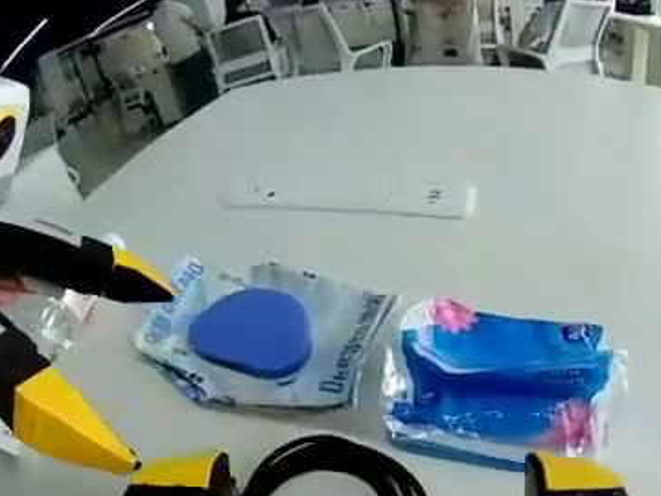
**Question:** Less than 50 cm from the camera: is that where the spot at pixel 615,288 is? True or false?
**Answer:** true

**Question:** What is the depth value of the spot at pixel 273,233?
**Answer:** 40.7 cm

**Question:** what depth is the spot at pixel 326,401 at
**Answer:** 21.7 cm

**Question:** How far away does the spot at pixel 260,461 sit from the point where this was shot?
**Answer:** 21.5 cm

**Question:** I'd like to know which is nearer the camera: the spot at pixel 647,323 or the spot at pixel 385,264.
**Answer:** the spot at pixel 647,323

